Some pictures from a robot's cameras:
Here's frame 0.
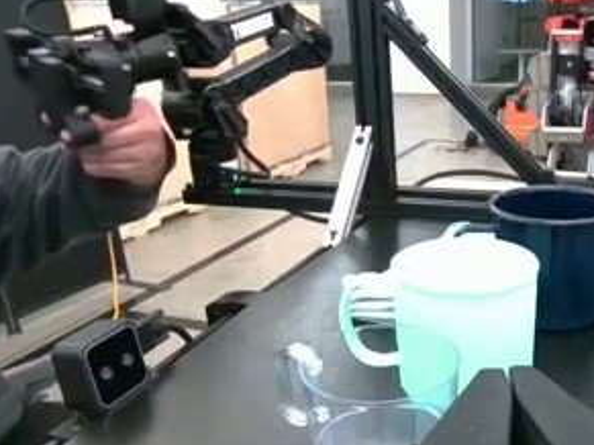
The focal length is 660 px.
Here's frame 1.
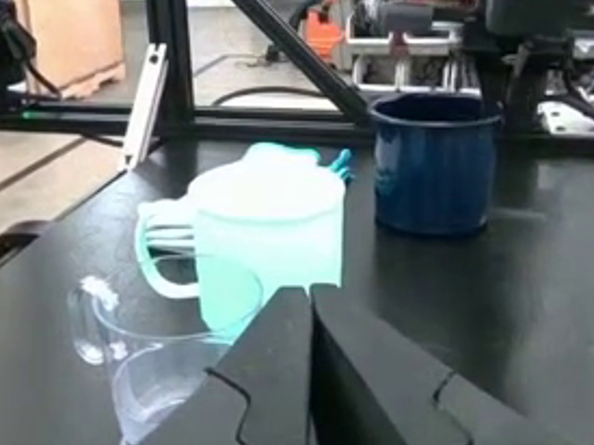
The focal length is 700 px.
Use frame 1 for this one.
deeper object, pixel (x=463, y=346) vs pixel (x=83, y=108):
pixel (x=83, y=108)
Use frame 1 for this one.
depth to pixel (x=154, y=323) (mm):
436
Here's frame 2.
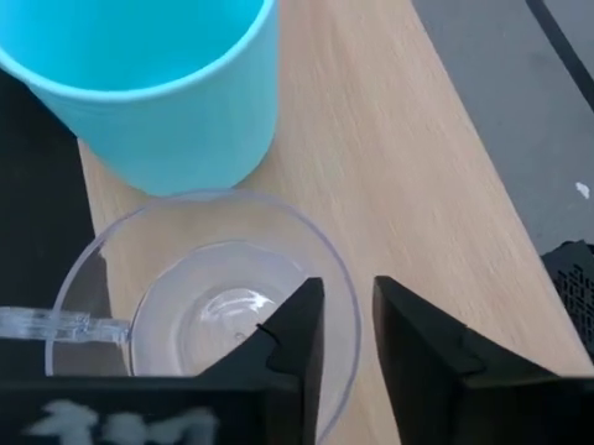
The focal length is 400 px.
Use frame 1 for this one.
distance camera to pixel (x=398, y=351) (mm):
79
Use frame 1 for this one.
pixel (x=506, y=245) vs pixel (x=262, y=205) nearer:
pixel (x=262, y=205)
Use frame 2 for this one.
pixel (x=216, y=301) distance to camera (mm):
173
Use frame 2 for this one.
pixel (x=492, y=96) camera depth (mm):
1357
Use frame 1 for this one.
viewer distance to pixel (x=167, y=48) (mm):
746
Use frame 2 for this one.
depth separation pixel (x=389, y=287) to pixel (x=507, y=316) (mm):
84
